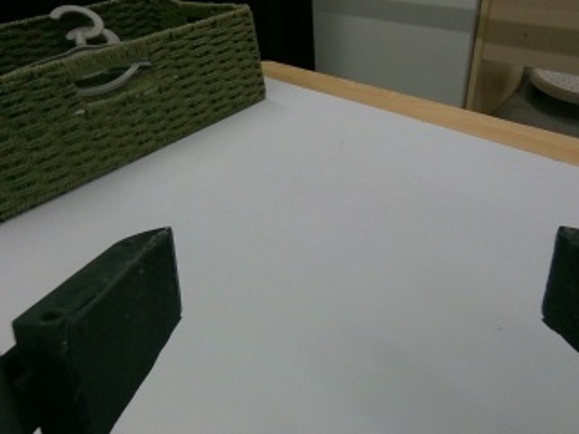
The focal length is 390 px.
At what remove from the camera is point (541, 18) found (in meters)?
1.146

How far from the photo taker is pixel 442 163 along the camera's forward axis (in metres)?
0.390

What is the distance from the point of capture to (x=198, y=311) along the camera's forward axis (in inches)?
11.37

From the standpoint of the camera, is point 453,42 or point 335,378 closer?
point 335,378

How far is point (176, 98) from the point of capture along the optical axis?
472 mm

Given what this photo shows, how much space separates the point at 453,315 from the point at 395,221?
0.102 meters

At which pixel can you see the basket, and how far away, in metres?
(96, 109), 0.420 metres

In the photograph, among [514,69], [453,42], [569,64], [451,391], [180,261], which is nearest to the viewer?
[451,391]

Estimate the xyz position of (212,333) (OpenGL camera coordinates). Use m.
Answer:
(-0.052, -0.079, -0.273)

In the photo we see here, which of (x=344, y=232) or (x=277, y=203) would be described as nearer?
(x=344, y=232)

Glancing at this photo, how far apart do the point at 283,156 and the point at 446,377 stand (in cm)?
28.5

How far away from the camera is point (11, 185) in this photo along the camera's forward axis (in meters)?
0.396

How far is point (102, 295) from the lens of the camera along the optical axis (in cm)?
7.0

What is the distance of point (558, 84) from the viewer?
1.508 meters

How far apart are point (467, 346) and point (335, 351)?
83 mm

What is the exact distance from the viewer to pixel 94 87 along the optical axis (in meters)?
0.412

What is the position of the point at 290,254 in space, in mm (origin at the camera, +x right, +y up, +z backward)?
(1, -30, -320)

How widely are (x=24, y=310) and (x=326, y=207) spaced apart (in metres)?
0.248
